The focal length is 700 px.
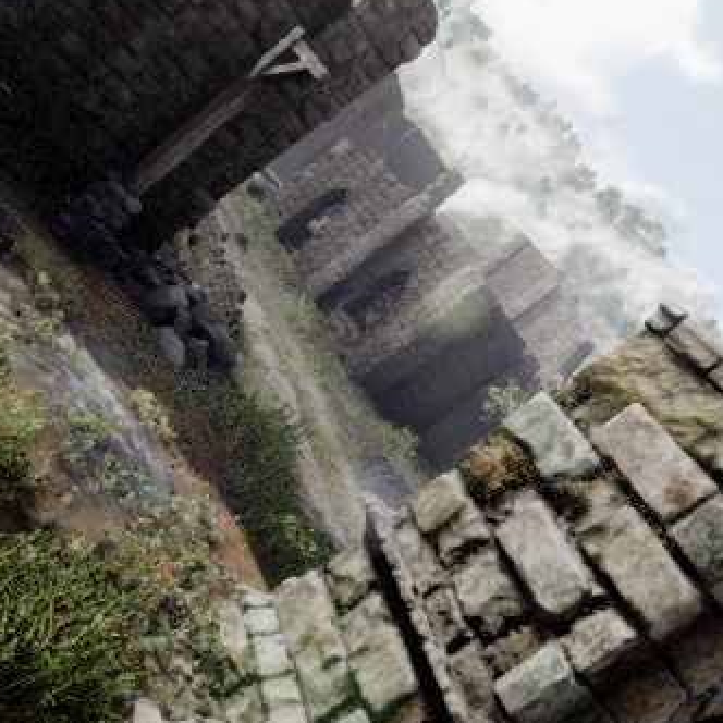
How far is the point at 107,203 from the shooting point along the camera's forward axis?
11.0 metres

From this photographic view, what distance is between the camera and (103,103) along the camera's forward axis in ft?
39.5

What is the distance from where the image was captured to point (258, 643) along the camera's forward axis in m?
7.28

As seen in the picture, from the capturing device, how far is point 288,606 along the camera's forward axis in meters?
7.55

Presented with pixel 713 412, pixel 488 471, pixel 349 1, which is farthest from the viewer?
pixel 349 1

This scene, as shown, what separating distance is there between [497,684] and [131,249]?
10.2m

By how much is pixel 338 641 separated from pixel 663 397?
13.1 ft

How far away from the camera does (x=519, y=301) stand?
48.2 m

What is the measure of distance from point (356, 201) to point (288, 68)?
20.5 m

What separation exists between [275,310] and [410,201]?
9.40 meters

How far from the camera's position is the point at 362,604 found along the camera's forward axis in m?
7.05

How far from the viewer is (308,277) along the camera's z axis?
2983 centimetres

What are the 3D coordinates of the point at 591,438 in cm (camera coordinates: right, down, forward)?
(223, 75, 652)

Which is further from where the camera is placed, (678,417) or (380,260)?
(380,260)

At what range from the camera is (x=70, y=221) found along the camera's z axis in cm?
1095

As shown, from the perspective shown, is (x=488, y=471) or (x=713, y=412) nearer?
(x=713, y=412)

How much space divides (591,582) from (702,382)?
84.2 inches

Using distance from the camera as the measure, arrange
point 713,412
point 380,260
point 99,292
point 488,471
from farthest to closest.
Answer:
point 380,260 > point 99,292 > point 488,471 > point 713,412

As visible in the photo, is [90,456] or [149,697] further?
[90,456]

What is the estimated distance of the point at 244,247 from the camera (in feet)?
77.5

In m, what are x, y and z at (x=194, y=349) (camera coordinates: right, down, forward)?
(-2.82, -0.18, 12.34)

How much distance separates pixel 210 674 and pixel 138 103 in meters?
9.30

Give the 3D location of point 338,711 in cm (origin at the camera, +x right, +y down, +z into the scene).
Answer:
(-20, 332, 652)
